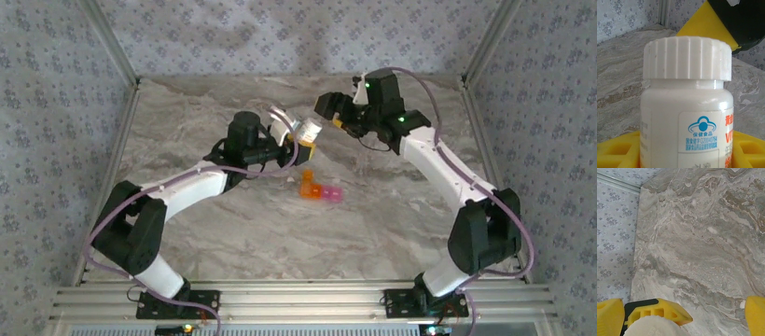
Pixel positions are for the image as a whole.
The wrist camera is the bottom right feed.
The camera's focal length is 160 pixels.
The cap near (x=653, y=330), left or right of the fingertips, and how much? About 0.8 inches to the left, I think.
